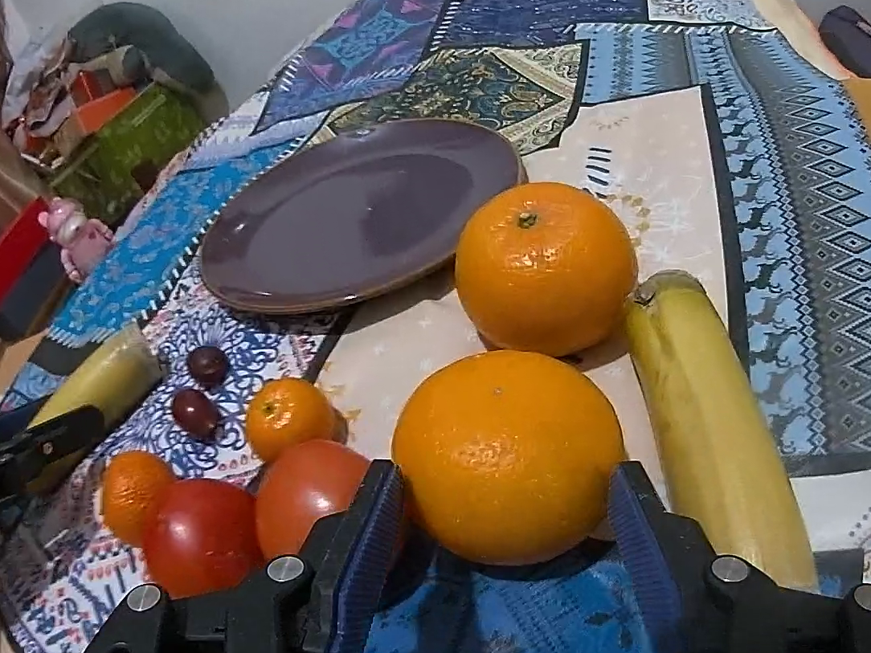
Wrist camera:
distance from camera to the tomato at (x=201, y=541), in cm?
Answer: ~11.6cm
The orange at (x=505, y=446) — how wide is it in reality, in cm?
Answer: ~5.7cm
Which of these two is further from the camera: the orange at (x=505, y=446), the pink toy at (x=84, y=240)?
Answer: the pink toy
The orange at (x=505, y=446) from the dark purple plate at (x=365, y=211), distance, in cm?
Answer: ~20.6cm
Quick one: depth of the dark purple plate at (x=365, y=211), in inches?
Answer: ~10.8in
